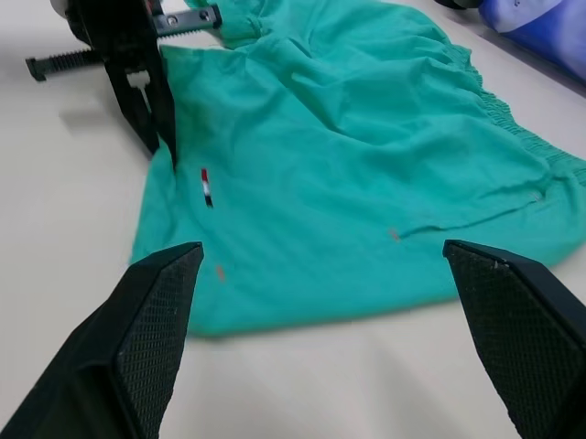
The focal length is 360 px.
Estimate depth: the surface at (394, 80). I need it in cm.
It's about 32.6 cm away.
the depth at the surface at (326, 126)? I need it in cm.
Around 29.1 cm.
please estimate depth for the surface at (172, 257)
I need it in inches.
The depth is 3.4 in.
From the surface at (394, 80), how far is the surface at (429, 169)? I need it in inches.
4.1 in or so.
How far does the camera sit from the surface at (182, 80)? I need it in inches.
It's roughly 11.3 in from the lens.
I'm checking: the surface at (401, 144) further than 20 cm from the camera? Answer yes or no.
yes
